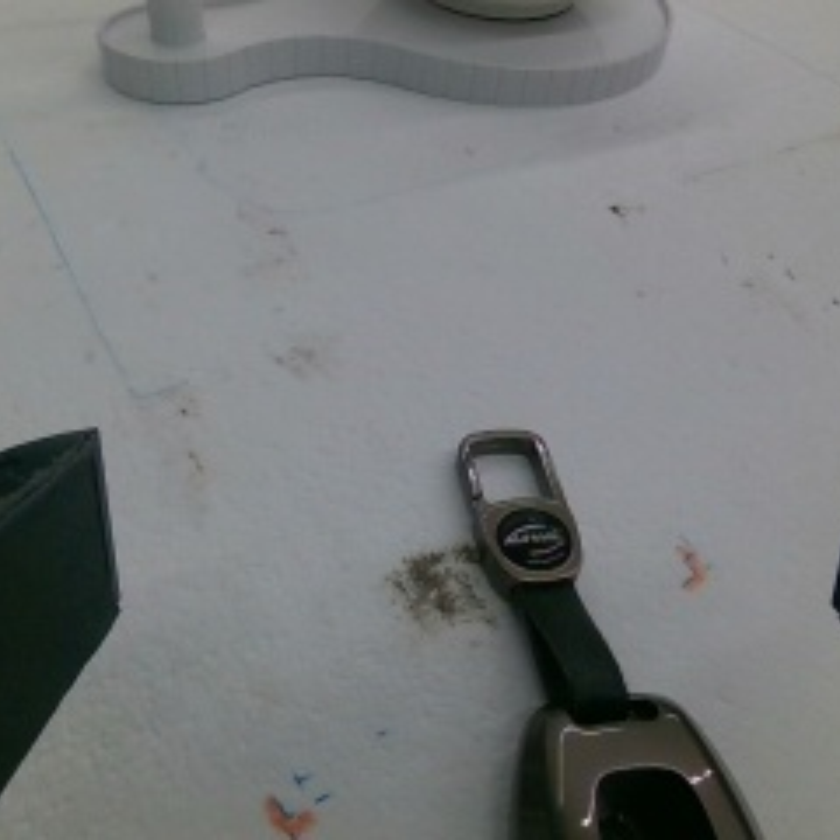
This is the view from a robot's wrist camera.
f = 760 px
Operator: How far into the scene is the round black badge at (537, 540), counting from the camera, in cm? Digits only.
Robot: 15.8
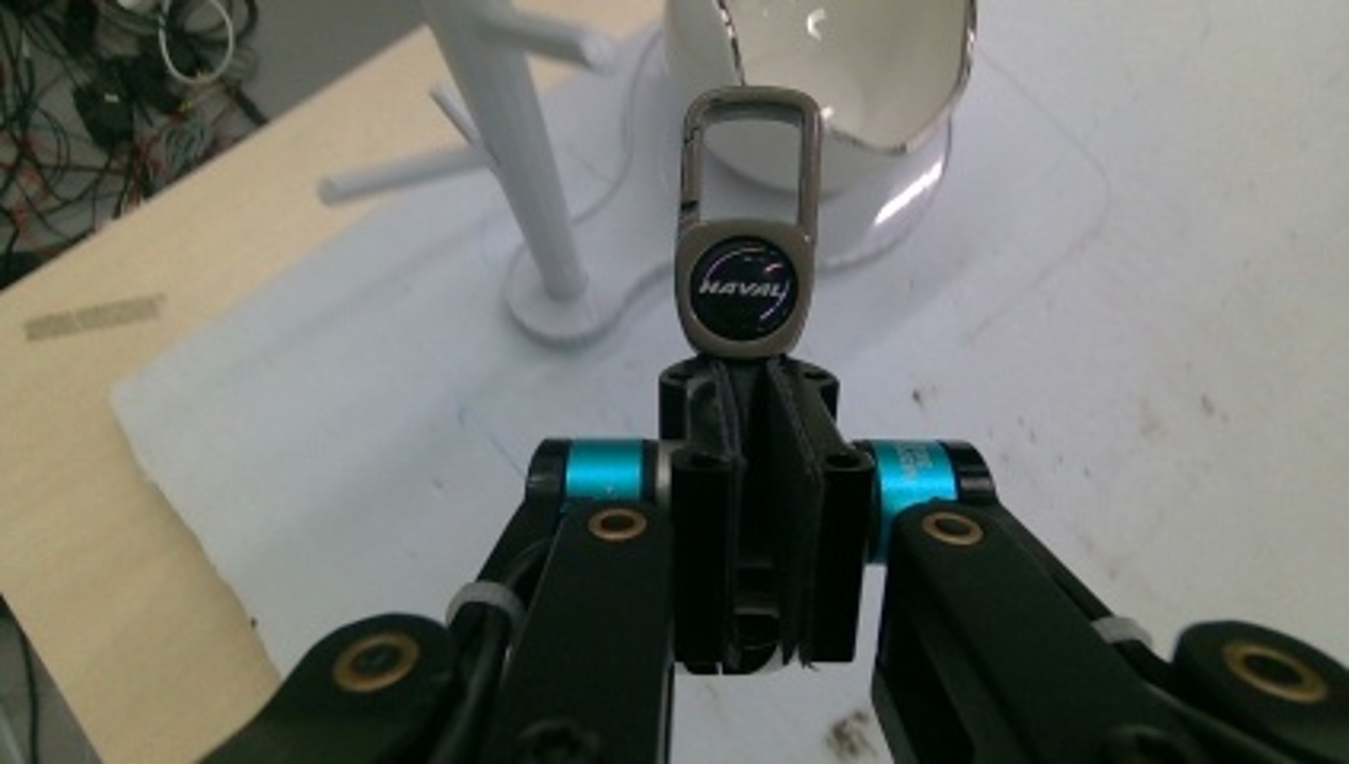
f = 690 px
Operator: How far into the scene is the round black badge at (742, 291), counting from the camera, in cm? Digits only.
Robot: 12.3
